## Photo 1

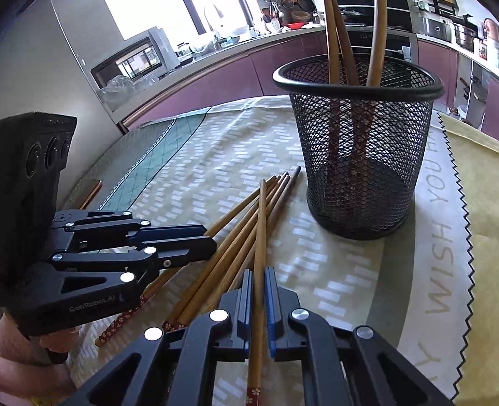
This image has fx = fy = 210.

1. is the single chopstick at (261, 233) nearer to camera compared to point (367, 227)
no
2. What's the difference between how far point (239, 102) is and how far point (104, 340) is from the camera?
My estimate is 18.2cm.
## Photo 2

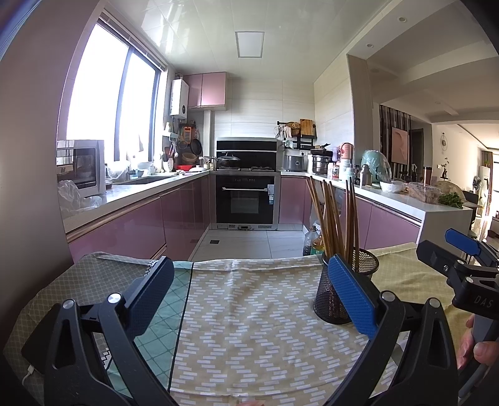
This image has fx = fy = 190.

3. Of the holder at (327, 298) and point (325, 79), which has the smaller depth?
The holder at (327, 298) is the nearer one.
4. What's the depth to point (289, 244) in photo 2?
About 218.8cm from the camera.
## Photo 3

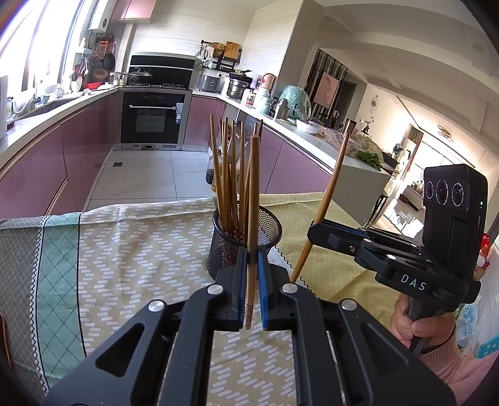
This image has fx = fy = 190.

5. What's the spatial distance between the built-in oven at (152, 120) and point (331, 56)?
Just about 351.7cm.
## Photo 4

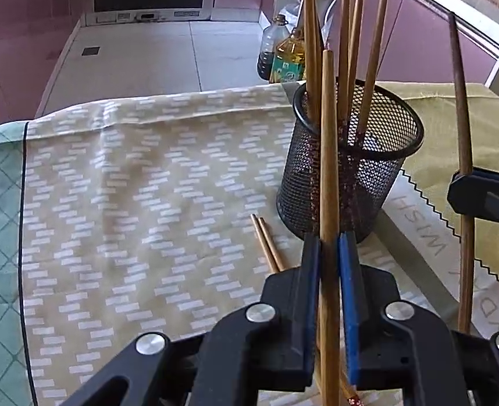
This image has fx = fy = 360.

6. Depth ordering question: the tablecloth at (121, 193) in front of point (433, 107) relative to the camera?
yes
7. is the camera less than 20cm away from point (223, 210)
no
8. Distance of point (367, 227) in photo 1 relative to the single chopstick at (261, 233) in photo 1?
It's about 6.7cm.
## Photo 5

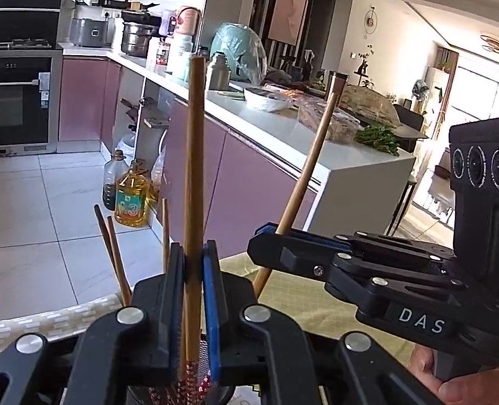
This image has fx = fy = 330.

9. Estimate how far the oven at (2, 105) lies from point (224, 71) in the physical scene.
Roughly 156.4cm.
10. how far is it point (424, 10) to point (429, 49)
Approximately 172.4cm.
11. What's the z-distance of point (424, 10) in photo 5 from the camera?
Maybe 423.2cm.
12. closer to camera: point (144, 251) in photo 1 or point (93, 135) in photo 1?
Pretty sure it's point (144, 251) in photo 1.
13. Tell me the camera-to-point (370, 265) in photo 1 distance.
Roughly 10.6cm from the viewpoint.
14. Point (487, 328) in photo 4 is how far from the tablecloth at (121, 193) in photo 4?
Somewhere around 29.7cm.
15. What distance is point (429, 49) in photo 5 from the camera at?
569.1cm, roughly.
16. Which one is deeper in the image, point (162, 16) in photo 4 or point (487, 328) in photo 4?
Point (162, 16) in photo 4 is deeper.
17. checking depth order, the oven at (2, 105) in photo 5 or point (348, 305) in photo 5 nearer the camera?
Point (348, 305) in photo 5 is nearer the lens.
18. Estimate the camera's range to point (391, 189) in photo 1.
Roughly 9.0cm from the viewpoint.
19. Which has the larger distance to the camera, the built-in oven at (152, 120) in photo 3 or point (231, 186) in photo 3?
The built-in oven at (152, 120) in photo 3 is the more distant one.
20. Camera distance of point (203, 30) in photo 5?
Somewhere near 162.6cm.
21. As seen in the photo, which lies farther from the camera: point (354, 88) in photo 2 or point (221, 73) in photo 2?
Point (221, 73) in photo 2 is the farther one.
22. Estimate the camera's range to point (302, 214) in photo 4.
About 25.3cm from the camera.
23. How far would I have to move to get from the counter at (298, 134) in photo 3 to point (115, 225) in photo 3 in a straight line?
About 92.3cm, straight-line.
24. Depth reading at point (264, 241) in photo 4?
Estimated at 25.9cm.
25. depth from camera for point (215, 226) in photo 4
Depth: 26.4cm.
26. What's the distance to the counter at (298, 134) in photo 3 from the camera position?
Approximately 94.7cm.
